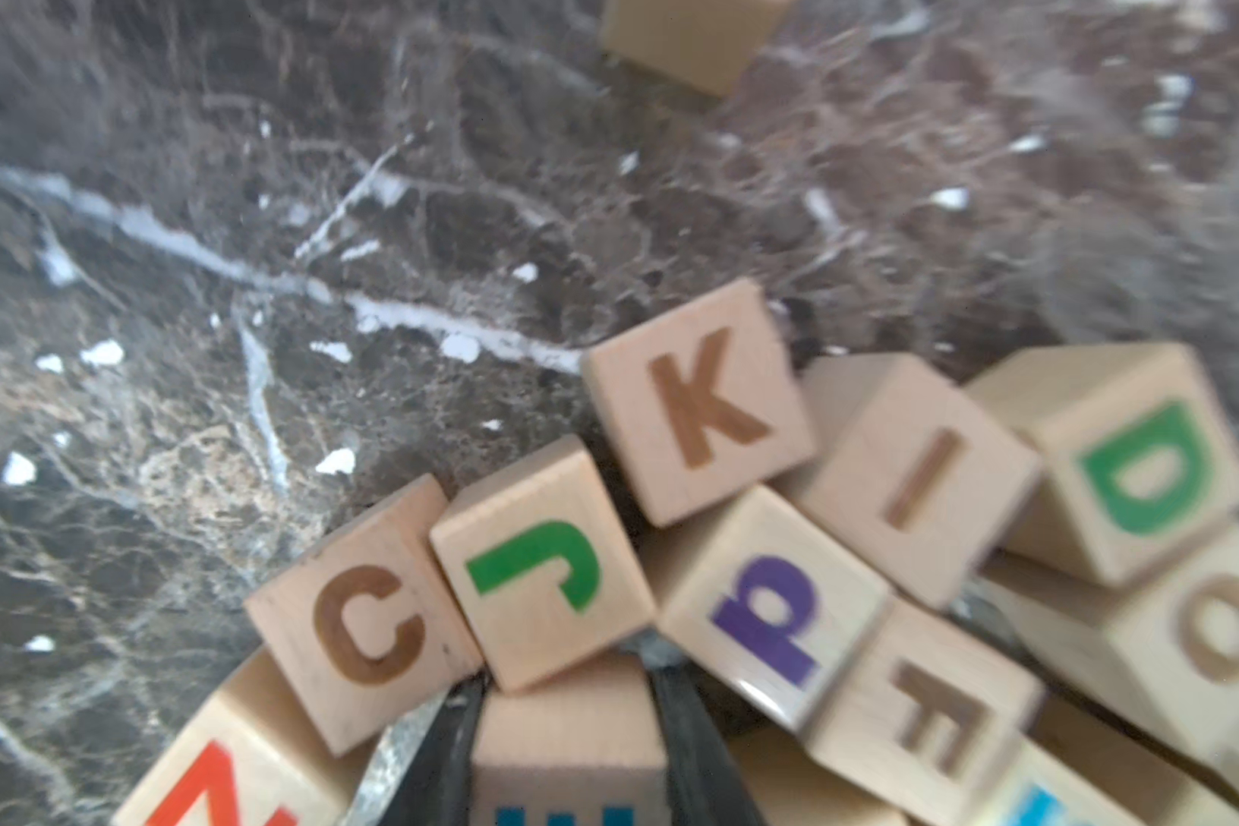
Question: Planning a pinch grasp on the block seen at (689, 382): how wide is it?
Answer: Approx. 1.2 inches.

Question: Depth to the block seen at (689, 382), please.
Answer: Approx. 3.3 inches.

